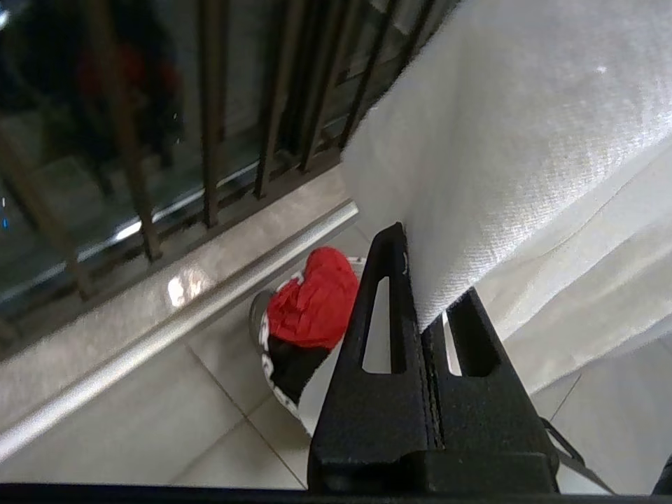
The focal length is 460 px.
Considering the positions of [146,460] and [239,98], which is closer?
[239,98]

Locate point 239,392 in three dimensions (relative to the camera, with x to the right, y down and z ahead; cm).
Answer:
(-23.9, 35.0, 114.6)

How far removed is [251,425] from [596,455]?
0.976m

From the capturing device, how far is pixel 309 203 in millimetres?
1118

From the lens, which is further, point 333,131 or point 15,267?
point 333,131

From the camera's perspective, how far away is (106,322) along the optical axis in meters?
0.891

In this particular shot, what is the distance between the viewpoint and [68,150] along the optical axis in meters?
0.607

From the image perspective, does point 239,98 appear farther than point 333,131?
No

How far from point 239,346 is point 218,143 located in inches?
22.95

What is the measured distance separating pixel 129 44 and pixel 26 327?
542 mm

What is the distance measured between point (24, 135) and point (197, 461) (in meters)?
0.807

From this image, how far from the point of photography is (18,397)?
0.804 m

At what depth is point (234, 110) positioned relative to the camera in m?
0.765

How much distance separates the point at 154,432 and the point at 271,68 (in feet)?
2.764

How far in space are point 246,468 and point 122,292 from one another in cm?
50.5

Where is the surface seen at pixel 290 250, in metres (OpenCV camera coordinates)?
(-0.111, -0.004, 1.137)

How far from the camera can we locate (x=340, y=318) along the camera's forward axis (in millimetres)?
924

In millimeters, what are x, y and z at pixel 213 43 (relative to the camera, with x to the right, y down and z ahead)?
(-160, -274, 609)

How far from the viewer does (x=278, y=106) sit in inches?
32.34

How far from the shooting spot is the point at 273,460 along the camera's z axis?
3.596 feet

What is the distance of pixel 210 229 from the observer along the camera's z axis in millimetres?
978
